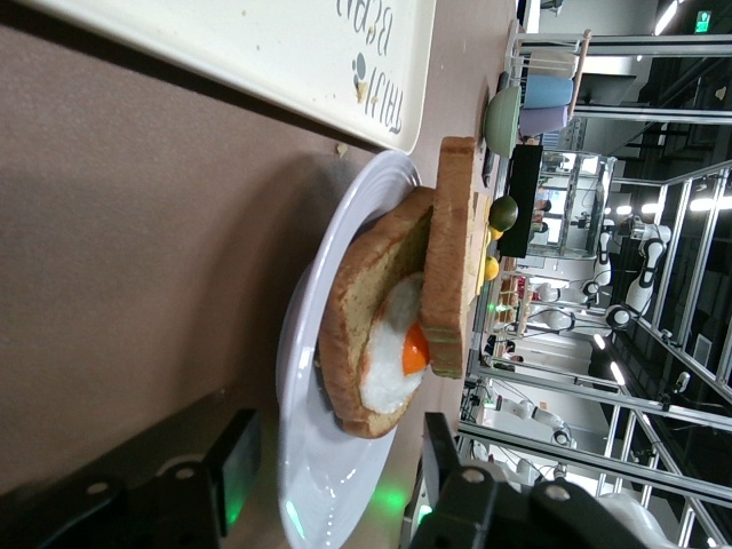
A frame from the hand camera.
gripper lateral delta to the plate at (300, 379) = left: 14 mm
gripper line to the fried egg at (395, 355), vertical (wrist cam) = up: 12 mm
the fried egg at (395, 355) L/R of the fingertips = right
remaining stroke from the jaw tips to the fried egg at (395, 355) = 88 mm
